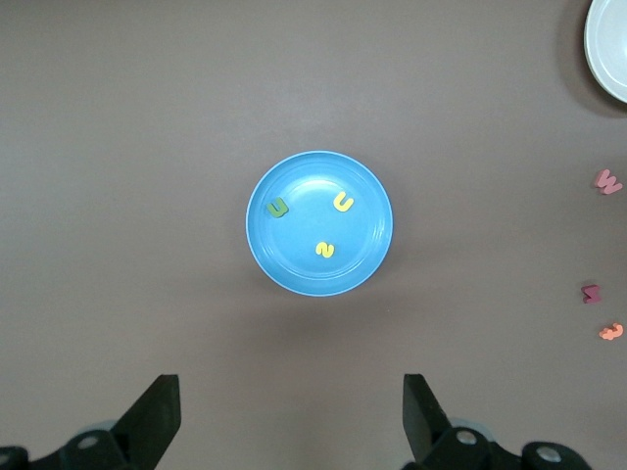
Measure the surface at column 403, row 176 to the surface at column 37, row 283, straight line. Round it. Approx. 0.55 m
Can you tell how far the surface at column 32, row 168 is from the camera? Round it. Approx. 0.52 m
How far does the surface at column 228, row 91 lie from the point of view of this shot? Round it. Approx. 0.51 m
What distance is the surface at column 347, row 113 from the camera at? Round it. Approx. 0.51 m
If you stretched a string from the surface at column 302, row 38 straight to the surface at column 323, row 169, how long would it be? Round it. Approx. 0.17 m
What's the spatial distance between the surface at column 32, row 168 and the surface at column 347, row 113? Round it. Approx. 0.44 m
Along the viewing direction, how far away is the surface at column 302, row 38? Round it. Approx. 0.50 m
Range to the surface at column 37, row 283? Round it. Approx. 0.55 m
